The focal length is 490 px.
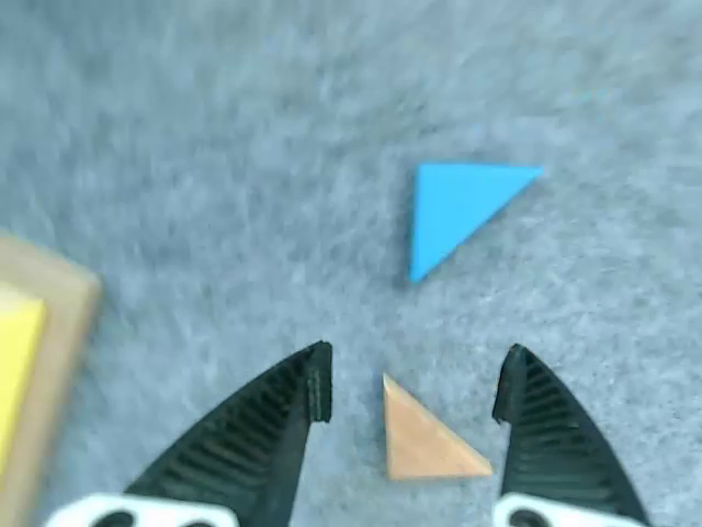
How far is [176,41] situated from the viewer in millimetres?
138

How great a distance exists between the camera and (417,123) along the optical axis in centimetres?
14.3

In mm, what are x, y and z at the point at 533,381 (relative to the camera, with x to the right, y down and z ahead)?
(37, 26, 109)

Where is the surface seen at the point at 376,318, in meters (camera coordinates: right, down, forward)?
(0.004, 0.018, 0.159)

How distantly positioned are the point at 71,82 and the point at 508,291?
14.3 centimetres

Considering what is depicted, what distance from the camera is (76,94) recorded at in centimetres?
14.2

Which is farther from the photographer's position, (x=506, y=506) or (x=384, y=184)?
(x=384, y=184)

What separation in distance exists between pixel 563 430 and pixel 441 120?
89mm

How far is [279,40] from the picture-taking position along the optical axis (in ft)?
0.451

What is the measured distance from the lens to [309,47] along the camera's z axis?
0.138 m

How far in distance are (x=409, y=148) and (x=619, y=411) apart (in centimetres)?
11.1

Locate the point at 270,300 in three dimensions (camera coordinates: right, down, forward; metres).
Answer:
(-0.030, 0.012, 0.158)

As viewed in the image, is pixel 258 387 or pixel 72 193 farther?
pixel 72 193

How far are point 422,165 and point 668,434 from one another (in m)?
0.124

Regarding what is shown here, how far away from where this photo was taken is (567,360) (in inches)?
6.32

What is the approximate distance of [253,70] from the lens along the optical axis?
0.459 feet

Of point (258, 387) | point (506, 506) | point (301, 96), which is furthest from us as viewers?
point (301, 96)

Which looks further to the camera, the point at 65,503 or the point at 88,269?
the point at 65,503

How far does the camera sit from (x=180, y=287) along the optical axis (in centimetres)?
15.7

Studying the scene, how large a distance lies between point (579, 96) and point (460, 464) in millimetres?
120

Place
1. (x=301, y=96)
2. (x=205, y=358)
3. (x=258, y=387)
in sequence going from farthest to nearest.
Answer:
(x=205, y=358)
(x=301, y=96)
(x=258, y=387)

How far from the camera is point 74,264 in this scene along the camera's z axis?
156mm

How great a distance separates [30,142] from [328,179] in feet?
0.291
